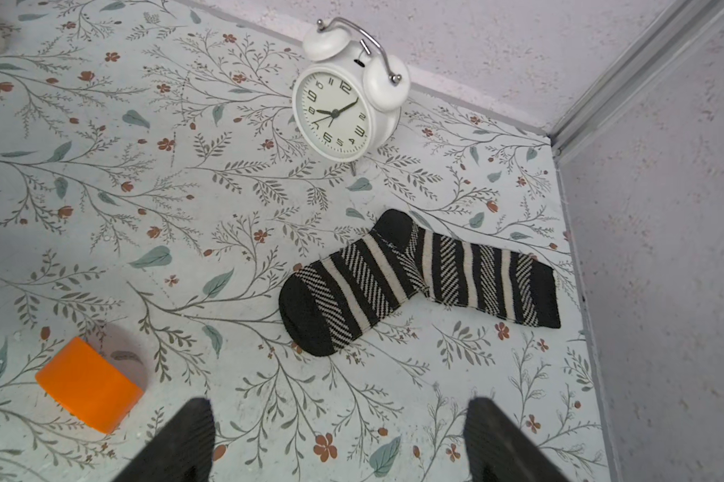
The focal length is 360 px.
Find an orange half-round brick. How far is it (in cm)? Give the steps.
Location: (82, 381)
Edges: (53, 356), (124, 416)
Apparent size = sqrt((124 - 53)^2 + (416 - 356)^2) = 93 px
Actual size ≈ 6.1 cm
Distance from the camera = focal length * actual size / apparent size = 360 * 6.1 / 93 = 23.6 cm
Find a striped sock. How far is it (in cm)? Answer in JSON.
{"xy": [351, 288], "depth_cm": 34.9}
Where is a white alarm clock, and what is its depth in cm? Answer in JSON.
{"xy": [351, 89], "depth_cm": 35.3}
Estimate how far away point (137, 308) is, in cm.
29.8
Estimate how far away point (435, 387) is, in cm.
32.5
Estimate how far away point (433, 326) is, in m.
0.354
